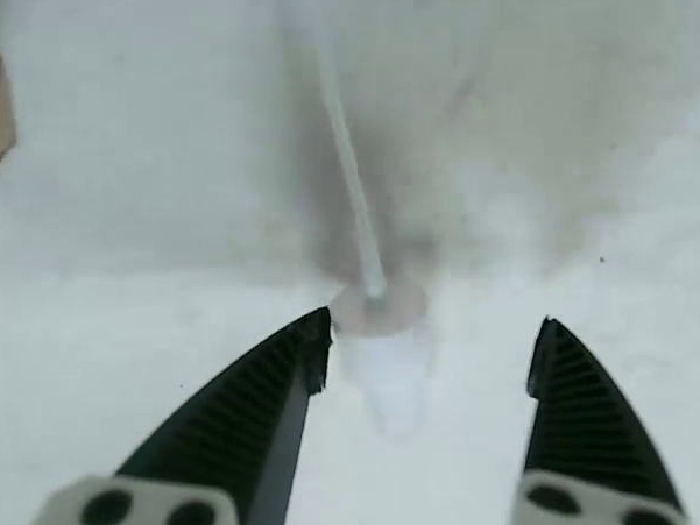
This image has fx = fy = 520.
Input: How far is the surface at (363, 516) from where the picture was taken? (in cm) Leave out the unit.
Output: 21.0
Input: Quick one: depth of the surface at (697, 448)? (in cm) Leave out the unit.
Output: 18.9
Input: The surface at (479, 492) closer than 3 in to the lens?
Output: No.
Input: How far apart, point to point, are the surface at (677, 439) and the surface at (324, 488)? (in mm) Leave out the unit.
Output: 133
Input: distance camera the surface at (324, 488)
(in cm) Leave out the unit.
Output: 20.7
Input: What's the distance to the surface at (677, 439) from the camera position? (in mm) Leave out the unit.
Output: 187
